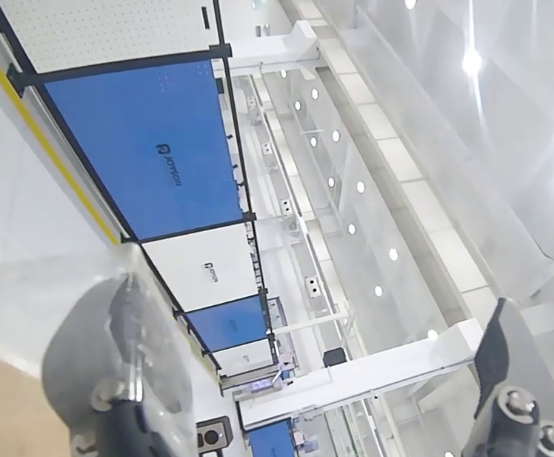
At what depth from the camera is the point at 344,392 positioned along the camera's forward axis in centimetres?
561.4

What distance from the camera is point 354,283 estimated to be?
7898 mm

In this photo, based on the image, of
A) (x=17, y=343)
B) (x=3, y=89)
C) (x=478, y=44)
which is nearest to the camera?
(x=17, y=343)

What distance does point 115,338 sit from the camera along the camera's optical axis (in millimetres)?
87

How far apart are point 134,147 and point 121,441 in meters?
2.761

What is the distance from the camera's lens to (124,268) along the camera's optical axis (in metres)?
3.041

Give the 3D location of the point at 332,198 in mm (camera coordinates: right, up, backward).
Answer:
(1350, 727, -8608)

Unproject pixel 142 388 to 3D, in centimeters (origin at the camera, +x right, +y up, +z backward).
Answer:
(-3.2, -3.7, -8.2)

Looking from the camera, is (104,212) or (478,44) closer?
(104,212)

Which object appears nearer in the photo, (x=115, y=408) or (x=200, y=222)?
(x=115, y=408)

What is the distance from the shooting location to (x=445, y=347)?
5.534 m

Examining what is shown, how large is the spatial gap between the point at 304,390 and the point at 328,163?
531.3 cm

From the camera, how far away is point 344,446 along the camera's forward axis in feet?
21.938

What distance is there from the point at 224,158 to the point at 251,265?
1463mm

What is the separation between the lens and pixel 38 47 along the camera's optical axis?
2.044 metres

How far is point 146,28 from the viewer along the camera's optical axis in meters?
2.100

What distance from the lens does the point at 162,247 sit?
3400mm

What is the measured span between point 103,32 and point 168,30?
1.071ft

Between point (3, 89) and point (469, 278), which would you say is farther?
point (469, 278)

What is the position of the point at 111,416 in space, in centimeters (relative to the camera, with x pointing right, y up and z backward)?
(-3.6, -4.0, -7.4)

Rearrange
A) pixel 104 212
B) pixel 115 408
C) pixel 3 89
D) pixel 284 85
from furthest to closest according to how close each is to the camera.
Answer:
1. pixel 284 85
2. pixel 104 212
3. pixel 3 89
4. pixel 115 408

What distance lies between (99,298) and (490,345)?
0.360ft

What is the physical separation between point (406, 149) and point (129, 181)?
5731 millimetres
